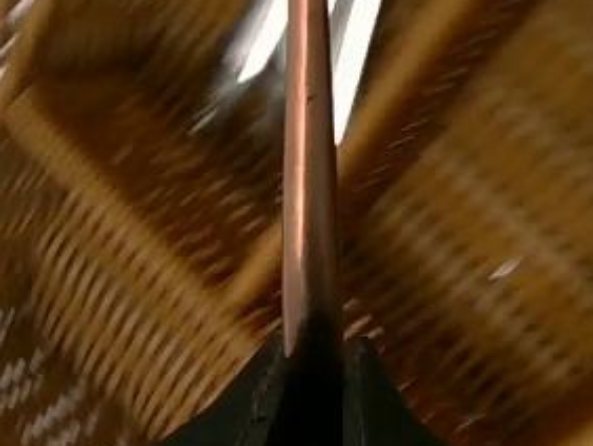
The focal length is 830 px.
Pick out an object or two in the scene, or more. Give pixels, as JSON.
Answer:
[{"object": "reddish stick", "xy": [308, 68]}]

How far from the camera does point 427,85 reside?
19.1 centimetres

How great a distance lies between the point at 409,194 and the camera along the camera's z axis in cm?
23.9

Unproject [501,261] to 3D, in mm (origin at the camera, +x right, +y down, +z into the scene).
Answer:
(58, 11, 229)

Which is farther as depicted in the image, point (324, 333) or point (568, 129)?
point (568, 129)

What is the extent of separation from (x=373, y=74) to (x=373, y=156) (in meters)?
0.04

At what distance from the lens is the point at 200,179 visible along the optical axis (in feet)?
0.84

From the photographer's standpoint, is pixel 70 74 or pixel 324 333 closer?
pixel 324 333

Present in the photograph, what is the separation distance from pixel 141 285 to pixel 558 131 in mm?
156

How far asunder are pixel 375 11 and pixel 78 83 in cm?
9.2

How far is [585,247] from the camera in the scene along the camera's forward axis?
0.22 m

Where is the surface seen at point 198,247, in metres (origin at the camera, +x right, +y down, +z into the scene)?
(-0.027, 0.007, 0.229)

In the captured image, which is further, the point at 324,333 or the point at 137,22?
the point at 137,22

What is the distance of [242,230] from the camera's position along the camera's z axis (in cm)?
24.8

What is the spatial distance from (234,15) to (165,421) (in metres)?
0.15

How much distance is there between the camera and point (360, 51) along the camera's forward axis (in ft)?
0.76

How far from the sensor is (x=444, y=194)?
0.767ft

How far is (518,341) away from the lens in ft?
0.76
